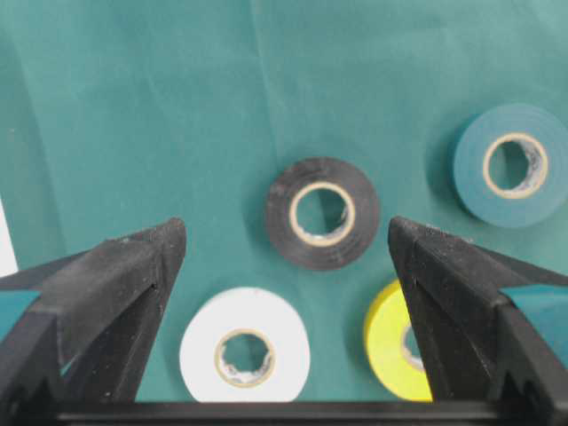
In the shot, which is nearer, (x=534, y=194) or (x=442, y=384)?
(x=442, y=384)

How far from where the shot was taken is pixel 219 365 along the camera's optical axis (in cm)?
34.1

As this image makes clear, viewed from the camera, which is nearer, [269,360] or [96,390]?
[96,390]

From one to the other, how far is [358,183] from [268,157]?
5.8 cm

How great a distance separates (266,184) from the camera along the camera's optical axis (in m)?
0.346

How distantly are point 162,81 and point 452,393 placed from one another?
27.0cm

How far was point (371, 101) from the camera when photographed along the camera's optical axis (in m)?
0.342

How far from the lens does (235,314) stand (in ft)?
1.097

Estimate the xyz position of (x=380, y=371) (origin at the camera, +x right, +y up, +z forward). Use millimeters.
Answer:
(62, -97, 337)

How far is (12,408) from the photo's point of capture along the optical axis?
0.280 feet

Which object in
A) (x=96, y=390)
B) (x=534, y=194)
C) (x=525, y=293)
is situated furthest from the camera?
(x=534, y=194)

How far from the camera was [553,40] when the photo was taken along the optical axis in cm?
33.8

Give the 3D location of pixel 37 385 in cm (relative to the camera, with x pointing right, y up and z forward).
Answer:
(-3.8, -2.8, 8.9)

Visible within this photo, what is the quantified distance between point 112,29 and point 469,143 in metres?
0.222

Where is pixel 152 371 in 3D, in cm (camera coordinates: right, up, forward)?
(-7.8, -10.3, 35.6)

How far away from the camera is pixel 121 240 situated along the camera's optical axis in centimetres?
13.6

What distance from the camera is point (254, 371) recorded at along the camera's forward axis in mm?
351

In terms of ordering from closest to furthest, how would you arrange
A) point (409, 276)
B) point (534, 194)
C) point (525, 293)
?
point (525, 293), point (409, 276), point (534, 194)

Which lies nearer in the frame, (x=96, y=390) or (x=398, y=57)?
(x=96, y=390)

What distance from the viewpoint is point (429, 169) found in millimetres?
346

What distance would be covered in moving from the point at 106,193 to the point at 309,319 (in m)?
0.148

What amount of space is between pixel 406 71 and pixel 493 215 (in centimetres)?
10.0

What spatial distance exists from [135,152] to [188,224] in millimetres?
55
